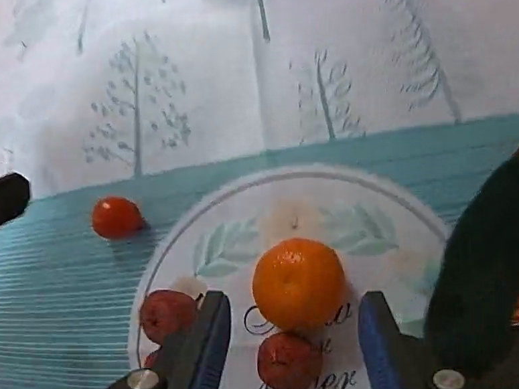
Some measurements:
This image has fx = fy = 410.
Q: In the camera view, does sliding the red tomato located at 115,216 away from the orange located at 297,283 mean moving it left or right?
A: Left.
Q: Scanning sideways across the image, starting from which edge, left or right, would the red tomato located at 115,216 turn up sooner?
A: Left.
